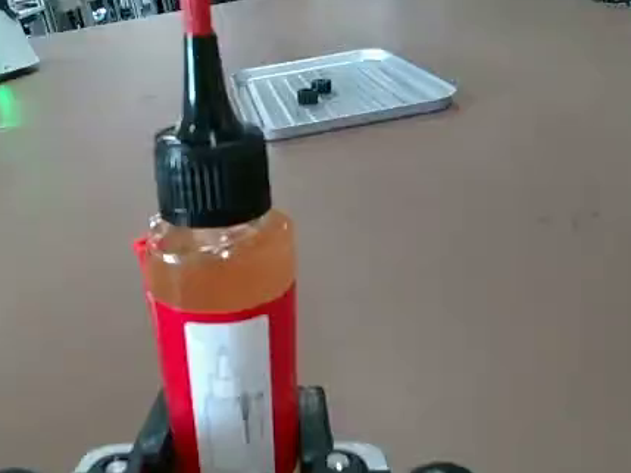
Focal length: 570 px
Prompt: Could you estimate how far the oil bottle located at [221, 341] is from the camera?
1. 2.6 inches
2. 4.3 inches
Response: 2

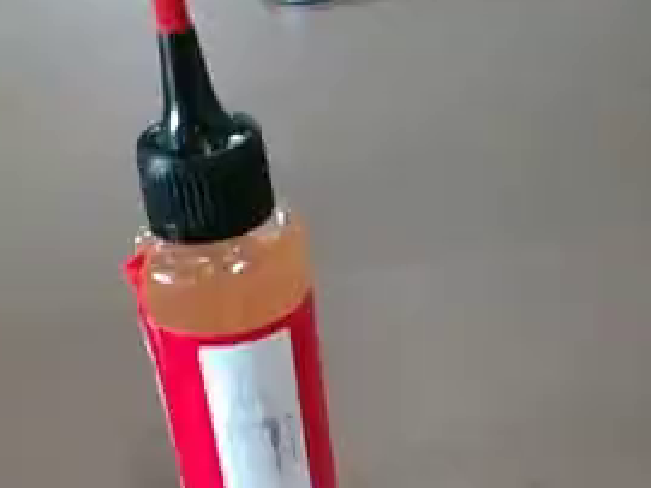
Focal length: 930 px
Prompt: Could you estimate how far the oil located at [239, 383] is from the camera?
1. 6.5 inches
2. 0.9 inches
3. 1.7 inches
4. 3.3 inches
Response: 1

